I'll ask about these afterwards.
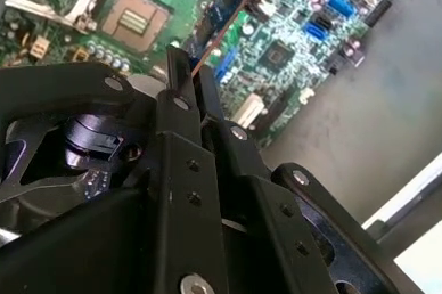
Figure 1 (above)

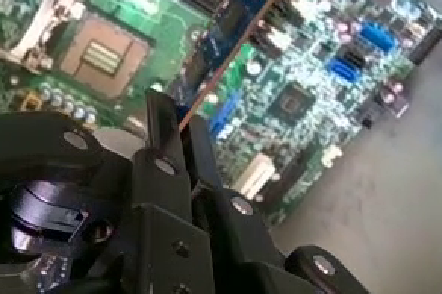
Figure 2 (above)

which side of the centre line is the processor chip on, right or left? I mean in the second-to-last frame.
Left.
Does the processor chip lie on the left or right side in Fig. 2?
Left.
